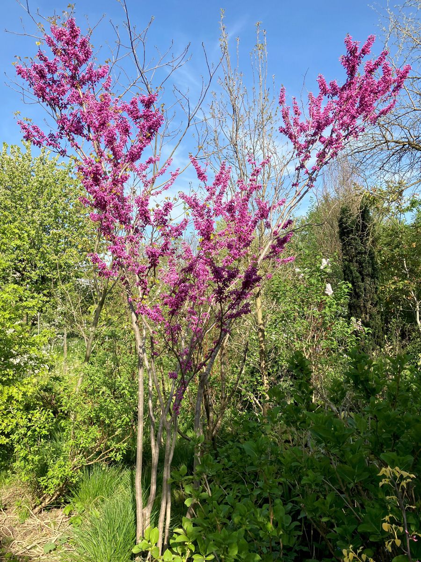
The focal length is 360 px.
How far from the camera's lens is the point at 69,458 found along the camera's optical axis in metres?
4.27

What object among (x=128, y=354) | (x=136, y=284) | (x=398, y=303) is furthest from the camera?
(x=398, y=303)

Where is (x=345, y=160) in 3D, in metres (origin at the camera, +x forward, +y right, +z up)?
(9.18, 3.45, 3.07)

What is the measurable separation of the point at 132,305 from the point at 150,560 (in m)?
1.88

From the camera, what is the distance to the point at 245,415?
302 cm

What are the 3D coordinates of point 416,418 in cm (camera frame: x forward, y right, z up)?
(180, 103, -69)

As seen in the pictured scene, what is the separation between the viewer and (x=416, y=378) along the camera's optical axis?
278 centimetres

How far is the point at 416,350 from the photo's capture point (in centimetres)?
897

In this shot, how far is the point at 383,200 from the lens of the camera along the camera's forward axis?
355 inches

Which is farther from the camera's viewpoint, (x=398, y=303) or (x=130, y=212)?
(x=398, y=303)

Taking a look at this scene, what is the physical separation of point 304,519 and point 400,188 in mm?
8377

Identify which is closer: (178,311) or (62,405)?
(178,311)

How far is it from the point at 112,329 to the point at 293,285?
3542 millimetres

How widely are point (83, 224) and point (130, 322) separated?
8.00m

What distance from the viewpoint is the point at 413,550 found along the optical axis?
1363 mm

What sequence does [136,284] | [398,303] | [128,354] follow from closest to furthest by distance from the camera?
1. [136,284]
2. [128,354]
3. [398,303]

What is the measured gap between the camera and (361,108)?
3266mm

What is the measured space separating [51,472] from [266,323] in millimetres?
4144

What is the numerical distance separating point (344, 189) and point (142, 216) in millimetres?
19434

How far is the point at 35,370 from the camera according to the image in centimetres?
500

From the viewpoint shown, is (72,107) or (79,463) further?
(79,463)

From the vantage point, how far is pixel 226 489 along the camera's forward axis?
2953mm

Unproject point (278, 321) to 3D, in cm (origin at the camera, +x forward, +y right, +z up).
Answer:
(664, 124, -74)
